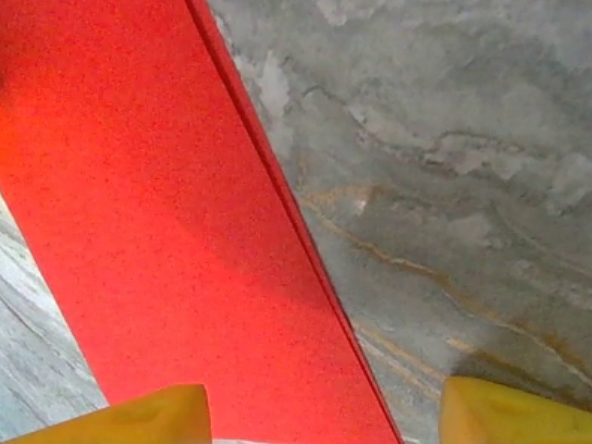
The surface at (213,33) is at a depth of 9.1 cm.
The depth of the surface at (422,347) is 9.4 cm.
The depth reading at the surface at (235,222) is 10.7 cm.
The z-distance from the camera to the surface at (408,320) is 9.3 cm.
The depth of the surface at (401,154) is 8.0 cm.
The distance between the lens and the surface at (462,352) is 9.0 cm.
